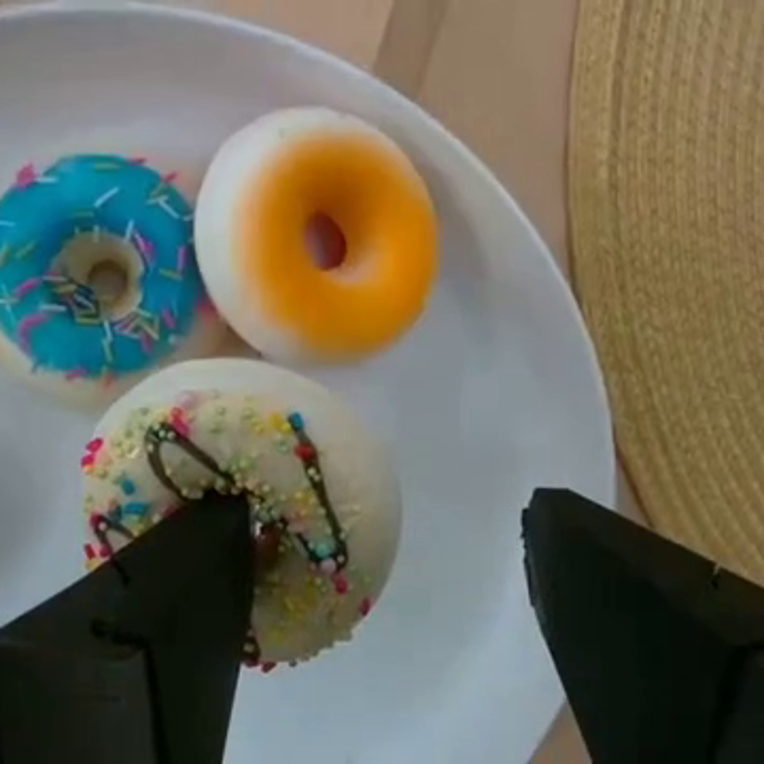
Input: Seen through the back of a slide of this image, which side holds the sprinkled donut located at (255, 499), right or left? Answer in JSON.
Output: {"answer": "right"}
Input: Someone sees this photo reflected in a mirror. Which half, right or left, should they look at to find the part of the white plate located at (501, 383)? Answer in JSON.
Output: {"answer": "left"}
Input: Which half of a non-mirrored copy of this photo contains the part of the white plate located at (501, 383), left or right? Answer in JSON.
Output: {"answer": "right"}
